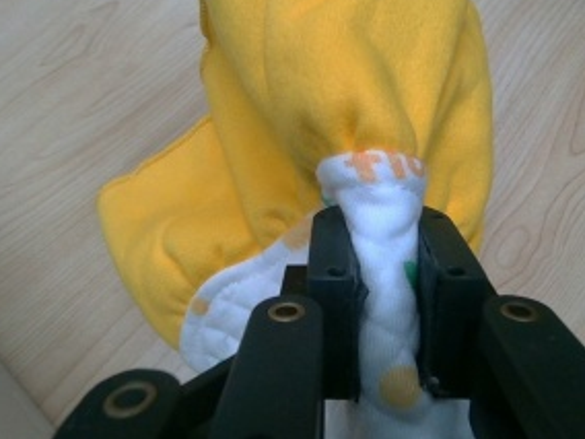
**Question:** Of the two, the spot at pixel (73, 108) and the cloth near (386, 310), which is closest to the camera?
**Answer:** That's the cloth near (386, 310).

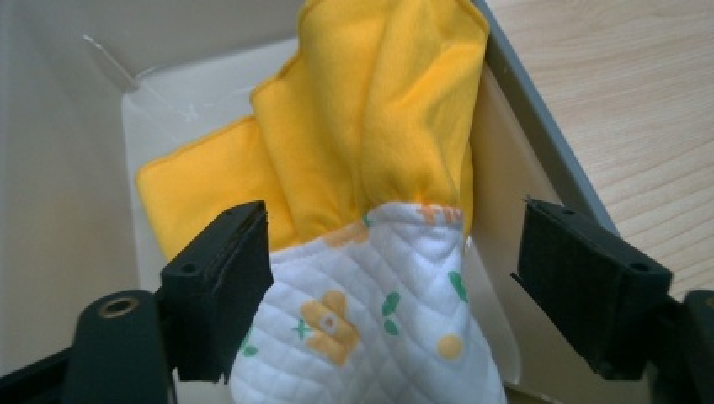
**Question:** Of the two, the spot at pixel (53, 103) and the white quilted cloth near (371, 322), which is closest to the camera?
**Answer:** That's the white quilted cloth near (371, 322).

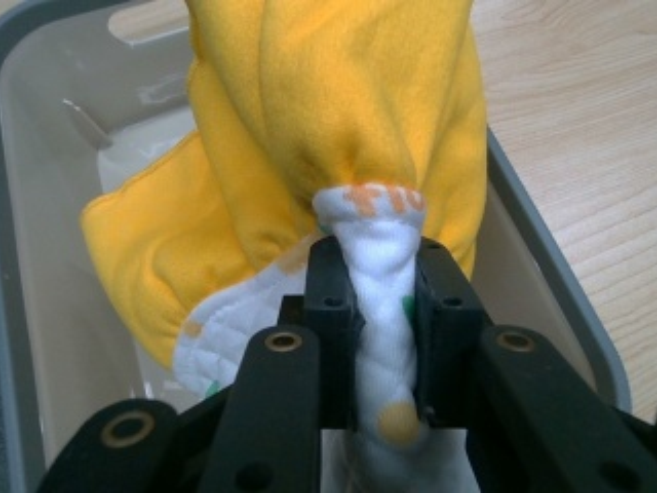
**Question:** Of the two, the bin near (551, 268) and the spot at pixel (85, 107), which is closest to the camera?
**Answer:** That's the bin near (551, 268).

